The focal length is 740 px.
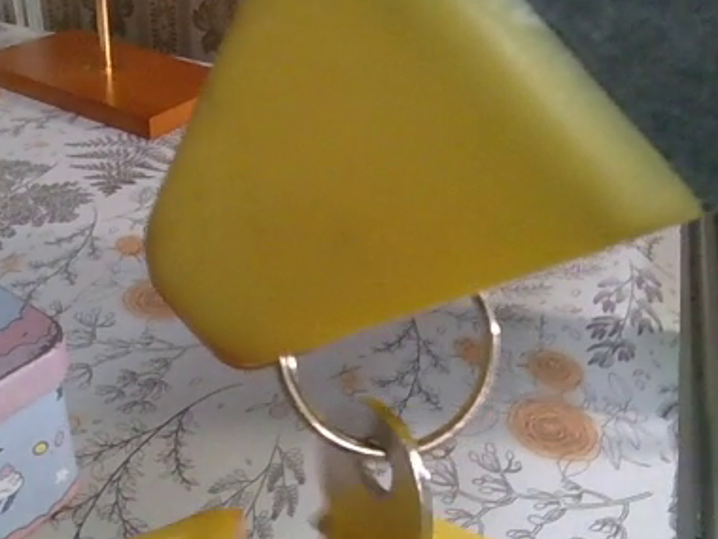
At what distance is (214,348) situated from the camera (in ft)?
0.211

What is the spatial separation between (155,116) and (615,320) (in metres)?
0.349

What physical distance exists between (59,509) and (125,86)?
0.410 m

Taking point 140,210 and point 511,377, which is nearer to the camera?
point 511,377

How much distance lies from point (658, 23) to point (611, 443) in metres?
0.309

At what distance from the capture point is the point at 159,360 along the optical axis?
13.39 inches

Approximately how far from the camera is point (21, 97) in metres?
0.593

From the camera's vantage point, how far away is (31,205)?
1.470ft

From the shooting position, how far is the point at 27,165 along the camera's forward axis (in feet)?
1.615

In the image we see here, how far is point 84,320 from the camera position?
0.358 meters

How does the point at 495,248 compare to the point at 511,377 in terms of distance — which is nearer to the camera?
the point at 495,248

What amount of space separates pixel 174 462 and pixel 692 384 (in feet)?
0.815

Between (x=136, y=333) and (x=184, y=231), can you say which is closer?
(x=184, y=231)

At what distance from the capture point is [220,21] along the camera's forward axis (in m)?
0.739

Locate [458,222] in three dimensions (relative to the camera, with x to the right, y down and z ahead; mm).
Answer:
(7, -3, 51)

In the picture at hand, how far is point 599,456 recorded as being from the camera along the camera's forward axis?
1.054 ft

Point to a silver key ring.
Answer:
(477, 392)

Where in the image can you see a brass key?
(369, 528)

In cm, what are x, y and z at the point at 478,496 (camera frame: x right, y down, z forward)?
(4.7, 8.9, 29.5)
